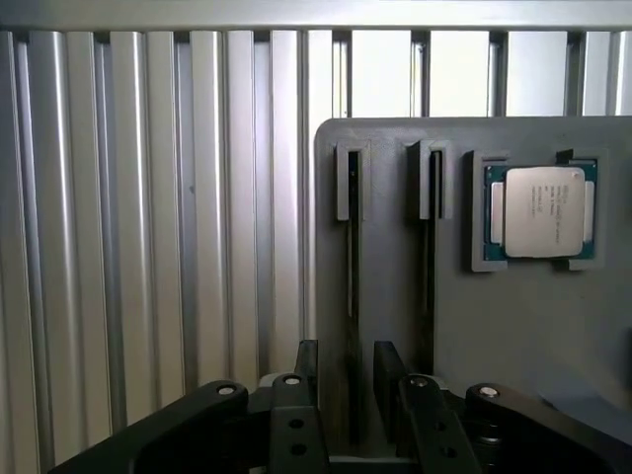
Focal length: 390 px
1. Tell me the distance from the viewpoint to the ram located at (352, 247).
19.3cm.
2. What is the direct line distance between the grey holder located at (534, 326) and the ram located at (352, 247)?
10.4cm.
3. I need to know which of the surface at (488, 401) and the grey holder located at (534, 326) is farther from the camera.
The grey holder located at (534, 326).
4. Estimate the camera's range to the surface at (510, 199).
18.1cm.
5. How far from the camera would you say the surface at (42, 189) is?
20.1cm.
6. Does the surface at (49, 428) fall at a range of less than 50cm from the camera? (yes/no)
Yes.
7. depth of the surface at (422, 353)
19.8cm.
